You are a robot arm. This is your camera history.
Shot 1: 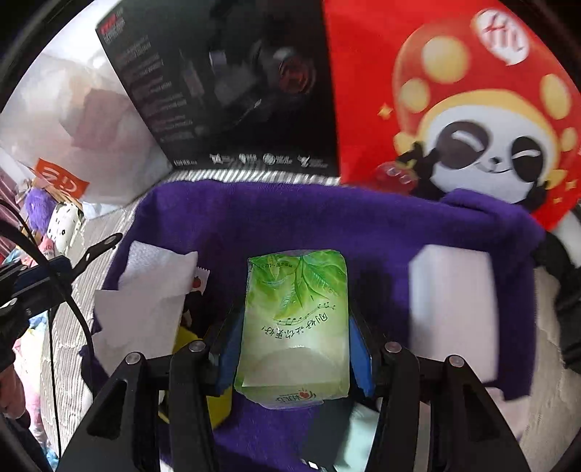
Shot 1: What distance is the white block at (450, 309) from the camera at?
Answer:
Maybe 9.4cm.
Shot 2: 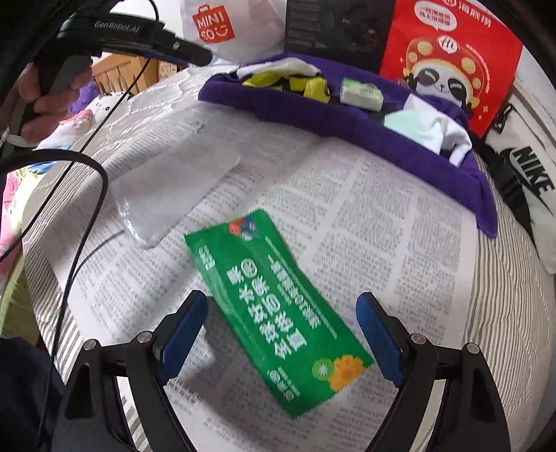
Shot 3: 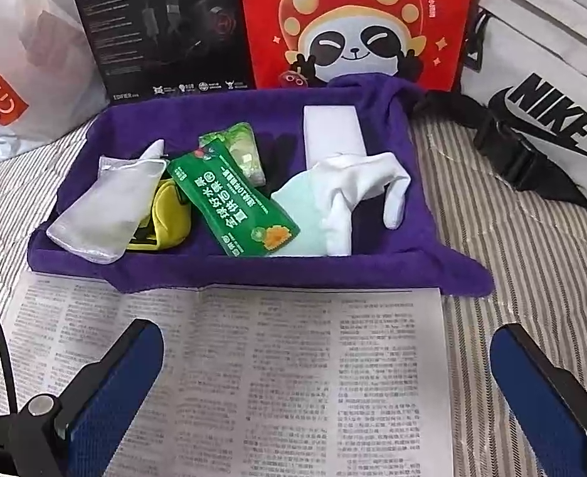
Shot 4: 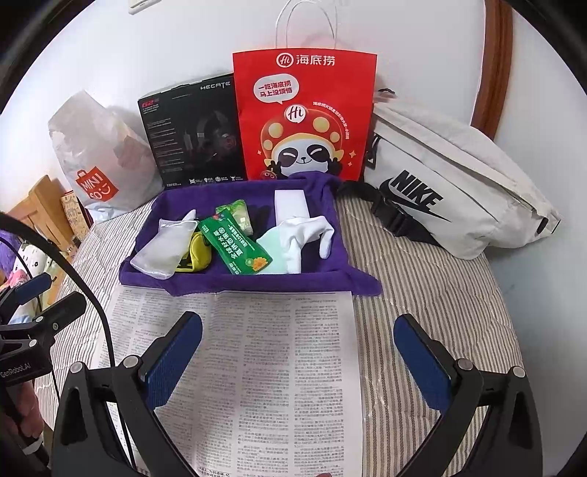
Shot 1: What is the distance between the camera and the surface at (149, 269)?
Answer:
Its depth is about 14.5cm.
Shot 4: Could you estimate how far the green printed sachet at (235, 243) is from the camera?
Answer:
About 31.3cm.
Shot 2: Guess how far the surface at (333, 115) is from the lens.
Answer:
That's 17.2cm.
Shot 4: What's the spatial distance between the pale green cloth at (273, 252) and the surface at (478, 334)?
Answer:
~33.3cm
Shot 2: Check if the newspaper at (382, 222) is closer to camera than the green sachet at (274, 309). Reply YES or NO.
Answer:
NO.
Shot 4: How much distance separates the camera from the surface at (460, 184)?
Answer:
About 26.2cm.
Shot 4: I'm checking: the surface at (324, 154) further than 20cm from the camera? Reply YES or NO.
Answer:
YES.
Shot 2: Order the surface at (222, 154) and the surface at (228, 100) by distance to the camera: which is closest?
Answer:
The surface at (222, 154), I think.
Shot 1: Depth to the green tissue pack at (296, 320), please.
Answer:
Close to 10.0cm.
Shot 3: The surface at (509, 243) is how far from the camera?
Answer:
28.9cm.
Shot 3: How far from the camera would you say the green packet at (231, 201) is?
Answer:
Around 30.7cm.
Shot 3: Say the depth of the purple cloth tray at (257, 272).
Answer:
It's 27.3cm away.
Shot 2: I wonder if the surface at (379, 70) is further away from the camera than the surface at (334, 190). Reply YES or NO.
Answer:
YES.
